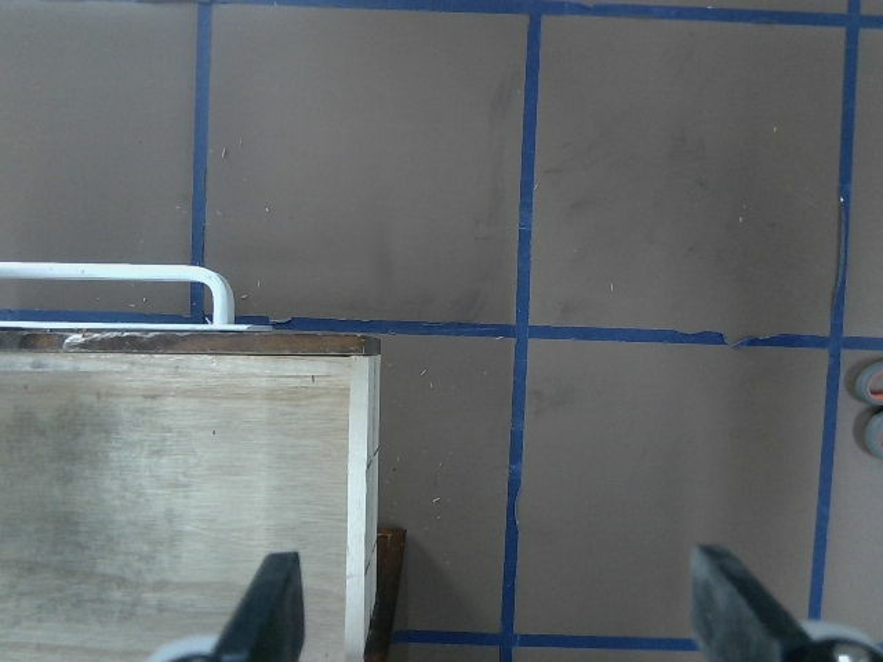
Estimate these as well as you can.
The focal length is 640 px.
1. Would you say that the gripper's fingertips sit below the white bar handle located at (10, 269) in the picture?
yes
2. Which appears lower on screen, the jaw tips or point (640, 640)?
point (640, 640)
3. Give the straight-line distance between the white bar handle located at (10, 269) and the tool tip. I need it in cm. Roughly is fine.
approx. 31 cm
